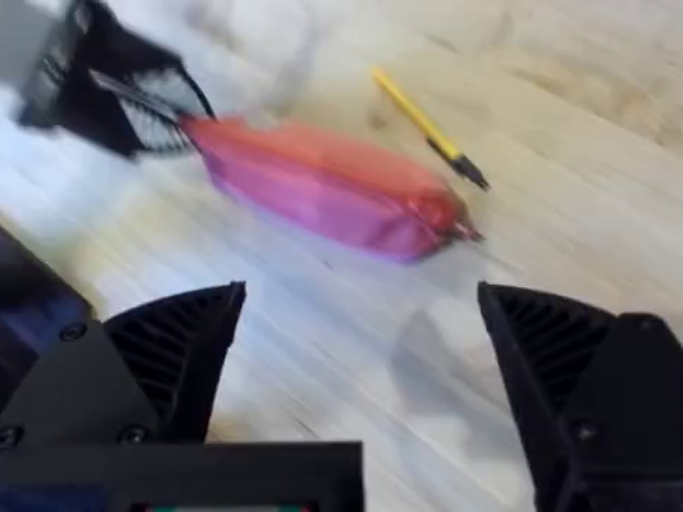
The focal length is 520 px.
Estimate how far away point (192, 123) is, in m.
0.398
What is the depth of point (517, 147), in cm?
40.9
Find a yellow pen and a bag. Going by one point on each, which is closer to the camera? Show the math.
Yellow pen: pixel (440, 142), depth ≈ 42.1 cm
Bag: pixel (352, 191), depth ≈ 36.4 cm
Compare the depths: 36.4 < 42.1
Closer to the camera: bag
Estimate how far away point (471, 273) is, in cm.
41.0
